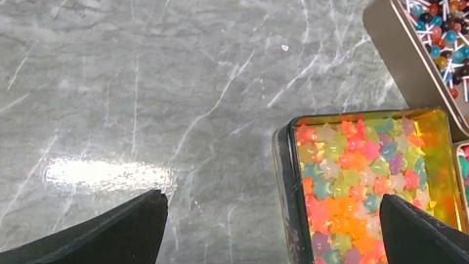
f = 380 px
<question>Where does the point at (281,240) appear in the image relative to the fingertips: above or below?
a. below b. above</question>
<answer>a. below</answer>
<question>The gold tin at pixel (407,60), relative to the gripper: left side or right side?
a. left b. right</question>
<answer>b. right</answer>
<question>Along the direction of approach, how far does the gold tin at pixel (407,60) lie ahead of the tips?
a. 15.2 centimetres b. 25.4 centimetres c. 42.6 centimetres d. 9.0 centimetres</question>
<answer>b. 25.4 centimetres</answer>
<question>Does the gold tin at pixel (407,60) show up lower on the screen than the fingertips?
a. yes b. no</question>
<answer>b. no</answer>
